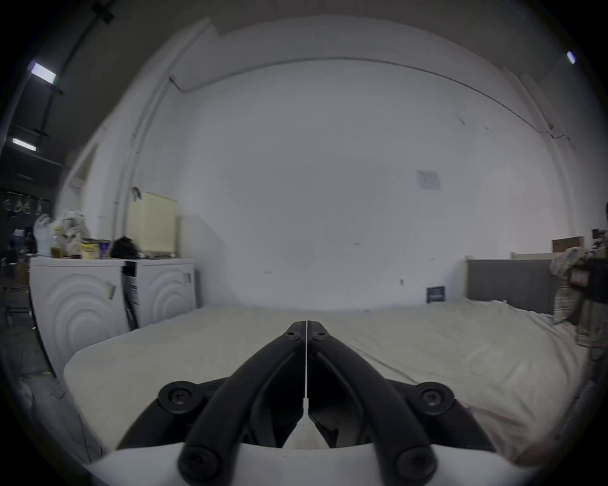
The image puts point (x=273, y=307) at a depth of 1.27 m.
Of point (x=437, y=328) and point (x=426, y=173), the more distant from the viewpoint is point (x=426, y=173).
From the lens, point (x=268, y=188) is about 1.34 m away.
